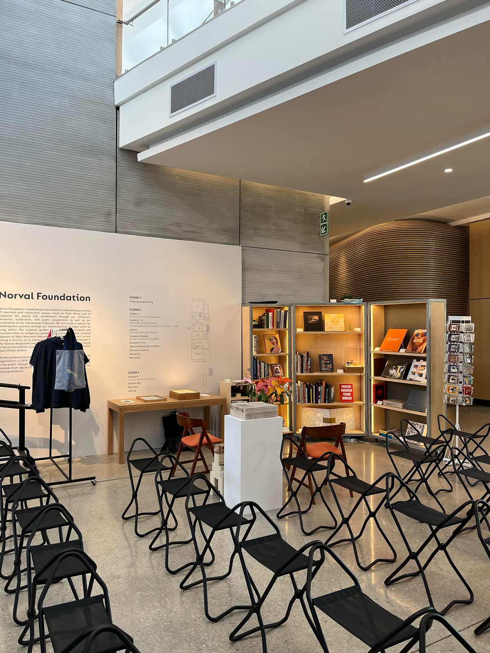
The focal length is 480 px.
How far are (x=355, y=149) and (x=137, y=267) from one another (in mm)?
3265

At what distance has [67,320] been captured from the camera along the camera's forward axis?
6207mm

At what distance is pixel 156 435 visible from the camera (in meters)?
6.92

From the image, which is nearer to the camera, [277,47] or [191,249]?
[277,47]

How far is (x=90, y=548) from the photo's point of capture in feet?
12.1

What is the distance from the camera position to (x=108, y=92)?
6.57 metres

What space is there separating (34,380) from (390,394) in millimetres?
5161

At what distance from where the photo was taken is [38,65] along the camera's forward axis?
612 centimetres

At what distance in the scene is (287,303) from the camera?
8133 millimetres

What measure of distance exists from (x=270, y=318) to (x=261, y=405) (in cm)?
306

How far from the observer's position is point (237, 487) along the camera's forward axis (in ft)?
14.1

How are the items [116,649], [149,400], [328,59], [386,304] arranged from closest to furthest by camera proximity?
1. [116,649]
2. [328,59]
3. [149,400]
4. [386,304]

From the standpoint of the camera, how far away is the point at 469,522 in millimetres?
4227

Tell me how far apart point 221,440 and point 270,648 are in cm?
284

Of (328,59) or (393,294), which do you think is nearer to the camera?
(328,59)

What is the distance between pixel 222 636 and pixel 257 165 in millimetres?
5473

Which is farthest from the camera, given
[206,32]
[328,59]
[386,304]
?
[386,304]

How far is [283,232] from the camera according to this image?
321 inches

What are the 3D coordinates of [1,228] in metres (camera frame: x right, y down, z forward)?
(-2.94, -1.18, 5.80)

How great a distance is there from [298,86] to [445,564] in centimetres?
424

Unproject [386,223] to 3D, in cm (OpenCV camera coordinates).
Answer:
(343, -251, 1162)

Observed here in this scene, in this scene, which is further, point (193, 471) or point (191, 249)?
point (191, 249)

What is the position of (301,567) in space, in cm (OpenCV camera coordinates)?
(28, 120, 239)
